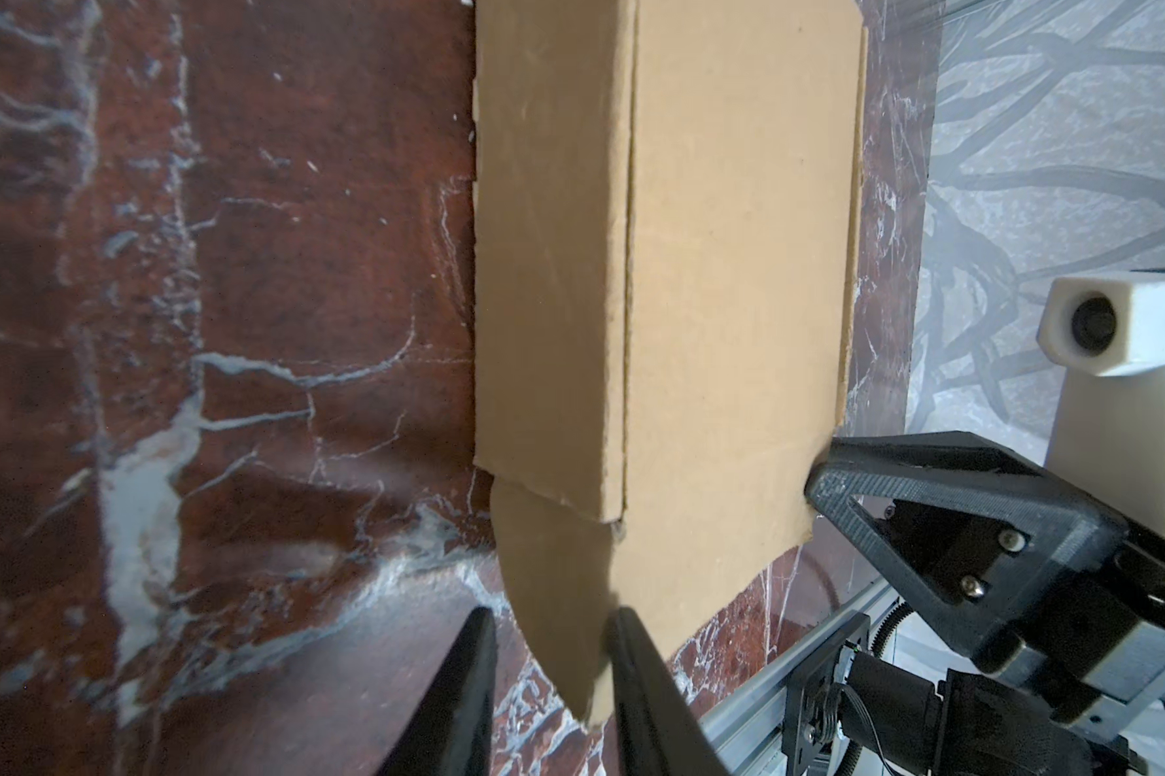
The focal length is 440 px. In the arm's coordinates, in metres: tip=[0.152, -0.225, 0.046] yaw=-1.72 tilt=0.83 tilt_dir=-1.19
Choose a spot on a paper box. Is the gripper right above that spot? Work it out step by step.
Paper box: pixel (730, 263)
Going straight down, the gripper lands at: (450, 568)
Error right in the picture ≈ 0.051 m
Error up in the picture ≈ 0.076 m
Picture right, in the arm's axes = (cos(yaw), sin(yaw)) = (cos(-1.72), sin(-1.72)) = (-0.149, -0.989)
Picture up, in the arm's axes = (-sin(yaw), cos(yaw)) = (0.989, -0.149)
Move = error right · picture right + error up · picture up = 0.051 · (-0.149, -0.989) + 0.076 · (0.989, -0.149) = (0.068, -0.062) m
New position = tip + move = (0.152, -0.225) + (0.068, -0.062) = (0.220, -0.287) m
Length of the move = √(0.068² + (-0.062)²) = 0.092 m
Lined up (within 0.02 m)? 0.092 ≥ 0.02, so no
